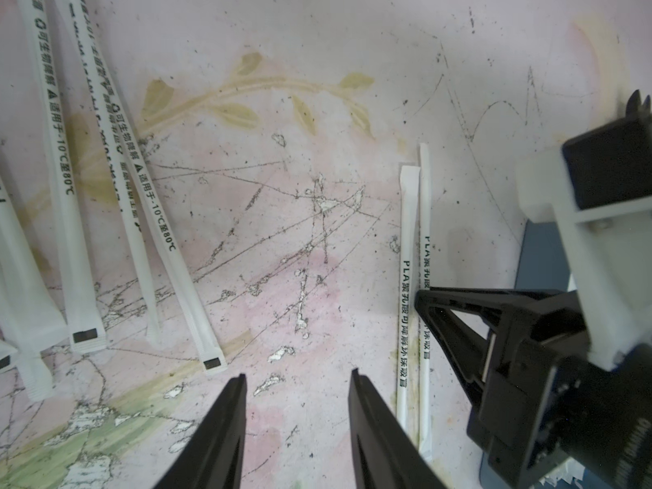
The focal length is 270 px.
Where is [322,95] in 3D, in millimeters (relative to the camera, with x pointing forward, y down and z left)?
(183, -93, 4)

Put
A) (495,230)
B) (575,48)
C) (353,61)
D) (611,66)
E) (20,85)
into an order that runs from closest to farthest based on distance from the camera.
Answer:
(20,85) → (353,61) → (495,230) → (575,48) → (611,66)

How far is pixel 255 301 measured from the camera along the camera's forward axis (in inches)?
6.70

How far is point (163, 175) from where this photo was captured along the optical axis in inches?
5.70

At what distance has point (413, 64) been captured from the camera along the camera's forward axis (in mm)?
214

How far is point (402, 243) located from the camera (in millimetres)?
217

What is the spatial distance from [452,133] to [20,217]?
11.22 inches

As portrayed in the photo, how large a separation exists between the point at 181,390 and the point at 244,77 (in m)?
0.178

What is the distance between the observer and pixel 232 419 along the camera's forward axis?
0.246ft

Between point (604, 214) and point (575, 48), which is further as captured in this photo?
point (575, 48)

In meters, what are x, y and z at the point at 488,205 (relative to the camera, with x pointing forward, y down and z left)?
(0.255, -0.032, -0.140)

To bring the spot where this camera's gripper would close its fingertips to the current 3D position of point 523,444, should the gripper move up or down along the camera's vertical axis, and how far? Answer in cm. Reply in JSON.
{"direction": "down", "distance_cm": 3.4}

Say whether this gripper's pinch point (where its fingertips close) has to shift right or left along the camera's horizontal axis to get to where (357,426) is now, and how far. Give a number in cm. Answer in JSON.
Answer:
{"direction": "right", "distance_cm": 1.9}

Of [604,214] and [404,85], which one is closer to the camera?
[604,214]

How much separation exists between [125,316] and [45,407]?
0.178 ft

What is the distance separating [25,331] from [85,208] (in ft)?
0.206

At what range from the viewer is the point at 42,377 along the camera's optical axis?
0.125m

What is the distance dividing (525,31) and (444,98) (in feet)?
0.391

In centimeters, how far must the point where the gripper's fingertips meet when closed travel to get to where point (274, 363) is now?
8.9

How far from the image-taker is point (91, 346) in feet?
0.436

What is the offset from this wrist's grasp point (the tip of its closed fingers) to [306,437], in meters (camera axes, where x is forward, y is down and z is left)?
(0.095, 0.076, 0.005)

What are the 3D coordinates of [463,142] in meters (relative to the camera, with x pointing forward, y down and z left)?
(0.239, -0.079, -0.112)

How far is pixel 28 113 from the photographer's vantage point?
0.386 feet

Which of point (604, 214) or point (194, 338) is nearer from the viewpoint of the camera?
point (604, 214)

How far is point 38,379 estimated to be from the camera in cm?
12.4

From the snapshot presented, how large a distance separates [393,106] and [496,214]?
0.134 m

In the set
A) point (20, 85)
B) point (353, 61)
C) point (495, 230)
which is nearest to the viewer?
point (20, 85)
